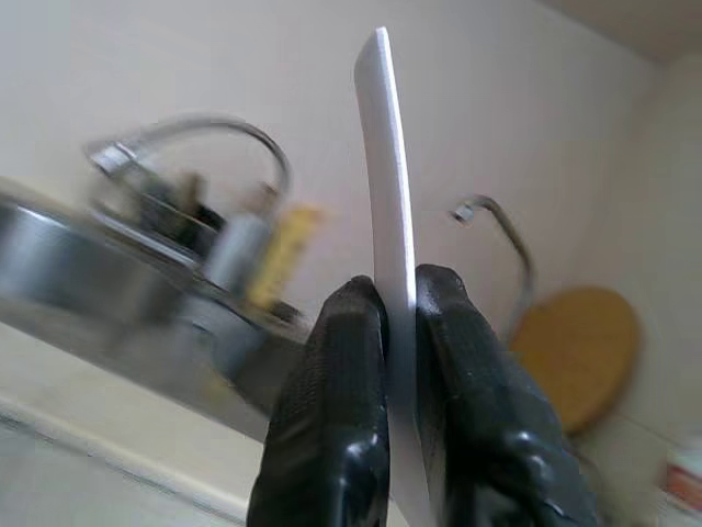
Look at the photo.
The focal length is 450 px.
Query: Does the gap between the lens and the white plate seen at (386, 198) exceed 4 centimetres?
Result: Yes.
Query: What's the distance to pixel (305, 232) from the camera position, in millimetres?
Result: 804 millimetres.
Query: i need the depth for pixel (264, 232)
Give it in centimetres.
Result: 76.7 centimetres.
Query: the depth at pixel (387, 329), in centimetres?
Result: 8.3 centimetres.
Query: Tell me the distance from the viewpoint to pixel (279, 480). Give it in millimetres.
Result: 64 millimetres.
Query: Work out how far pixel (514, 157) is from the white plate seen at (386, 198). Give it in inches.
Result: 34.7 inches.
